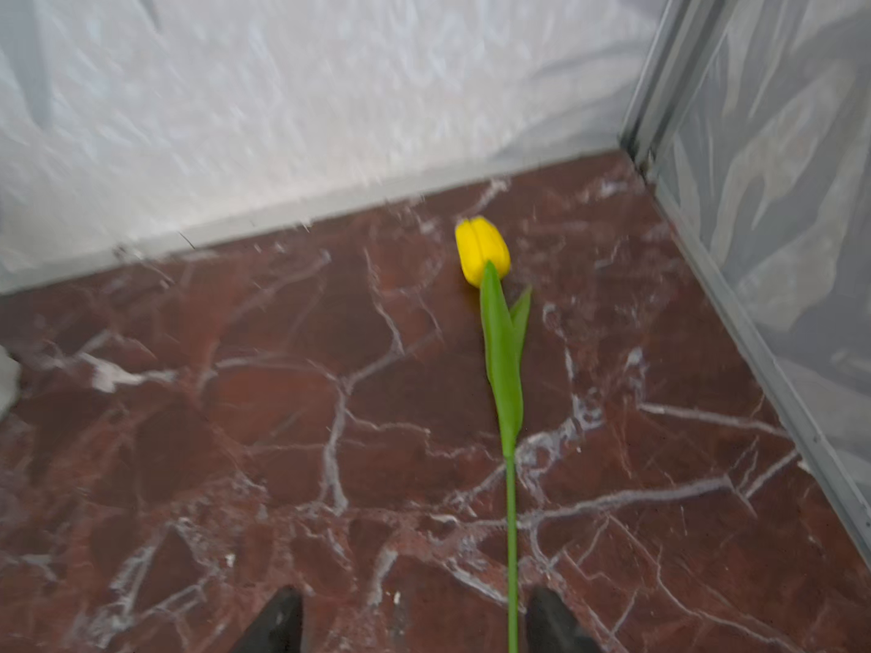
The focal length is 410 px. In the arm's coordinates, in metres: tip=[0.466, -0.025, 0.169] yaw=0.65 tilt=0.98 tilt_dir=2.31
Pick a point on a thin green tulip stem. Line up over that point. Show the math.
Thin green tulip stem: pixel (512, 521)
Spot straight below the gripper: (441, 613)
Error right in the image ~ 0.044 m
Error up in the image ~ 0.043 m
Image right, in the arm's axes = (cos(yaw), sin(yaw)) = (cos(0.65), sin(0.65)) = (0.796, 0.605)
Image up, in the arm's axes = (-sin(yaw), cos(yaw)) = (-0.605, 0.796)
Move = error right * image right + error up * image up = 0.044 * (0.796, 0.605) + 0.043 * (-0.605, 0.796) = (0.009, 0.061) m
Target = tip + move = (0.466, -0.025) + (0.009, 0.061) = (0.475, 0.036) m
Distance to move = sqrt(0.009**2 + 0.061**2) = 0.062 m
Already lined up (within 0.02 m)? 0.062 >= 0.02, so no
